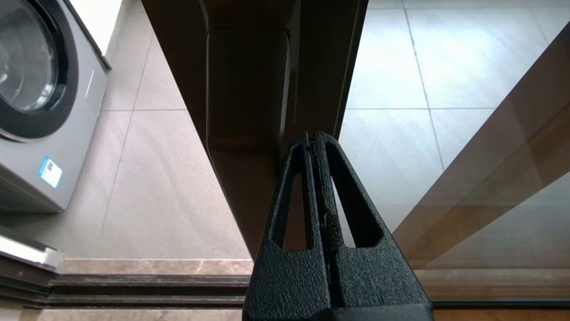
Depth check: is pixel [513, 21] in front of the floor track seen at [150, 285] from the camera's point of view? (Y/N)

N.

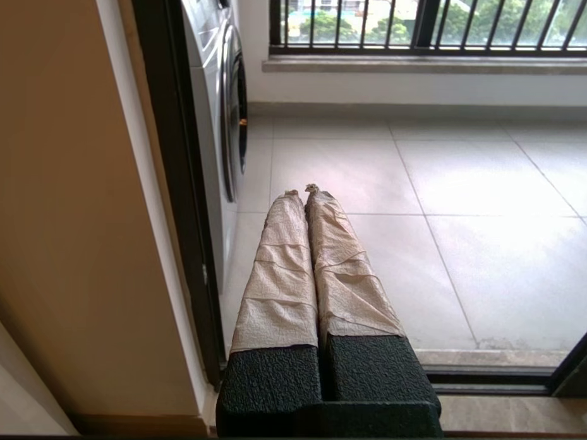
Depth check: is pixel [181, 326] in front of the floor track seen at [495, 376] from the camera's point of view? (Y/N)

Y.

